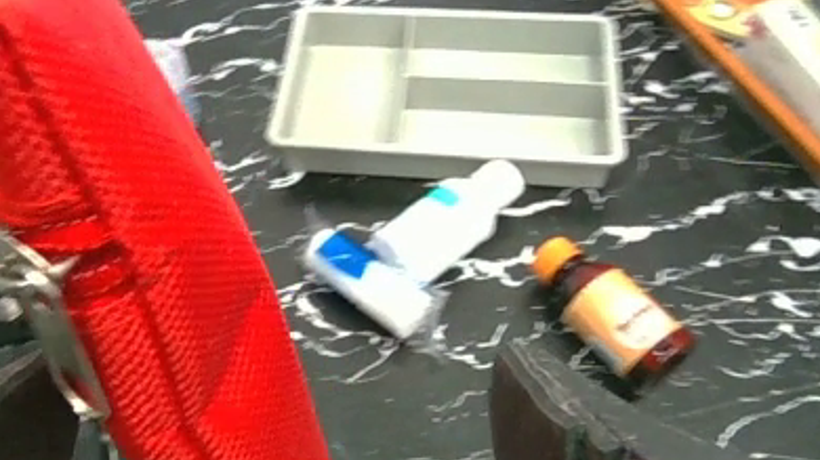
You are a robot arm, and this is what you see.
the brown bottle at 602,303 distance along gripper axis - 0.192 metres
the white bottle at 451,219 distance along gripper axis - 0.258 metres
the blue label at 343,255 distance along gripper axis - 0.243 metres
the brown bottle at 602,303 L-R distance from jaws - Right 0.164 metres
